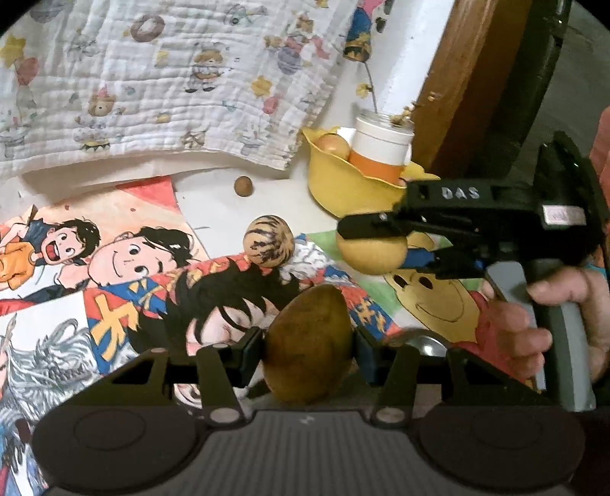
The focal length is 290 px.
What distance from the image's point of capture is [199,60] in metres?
0.236

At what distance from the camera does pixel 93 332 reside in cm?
17.6

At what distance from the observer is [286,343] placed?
0.132 m

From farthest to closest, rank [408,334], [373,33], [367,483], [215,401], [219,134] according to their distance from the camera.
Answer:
1. [373,33]
2. [219,134]
3. [408,334]
4. [215,401]
5. [367,483]

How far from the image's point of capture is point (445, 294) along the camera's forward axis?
35.4cm

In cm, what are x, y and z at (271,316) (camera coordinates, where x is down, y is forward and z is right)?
(4.7, 25.2, -3.3)

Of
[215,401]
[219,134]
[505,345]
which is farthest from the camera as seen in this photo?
[219,134]

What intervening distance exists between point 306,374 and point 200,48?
32.6 centimetres

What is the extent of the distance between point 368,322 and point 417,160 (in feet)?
1.130

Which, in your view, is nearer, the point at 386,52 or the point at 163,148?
the point at 163,148

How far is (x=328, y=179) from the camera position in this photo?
364mm

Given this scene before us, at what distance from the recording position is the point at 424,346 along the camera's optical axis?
9.82 inches

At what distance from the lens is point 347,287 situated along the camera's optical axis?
0.300 metres

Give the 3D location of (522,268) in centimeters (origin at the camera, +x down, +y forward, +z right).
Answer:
(0.3, 14.8, 14.4)

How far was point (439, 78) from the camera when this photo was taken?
1.236 ft

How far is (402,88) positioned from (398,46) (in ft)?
0.288

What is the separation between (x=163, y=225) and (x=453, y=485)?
1.124 ft

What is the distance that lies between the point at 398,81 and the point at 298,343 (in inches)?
20.85

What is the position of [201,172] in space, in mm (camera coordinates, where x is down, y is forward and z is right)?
(-131, 369, -152)

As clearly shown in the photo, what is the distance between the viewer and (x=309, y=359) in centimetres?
12.6

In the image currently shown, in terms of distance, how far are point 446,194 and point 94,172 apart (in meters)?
0.350

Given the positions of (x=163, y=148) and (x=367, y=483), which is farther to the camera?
(x=163, y=148)
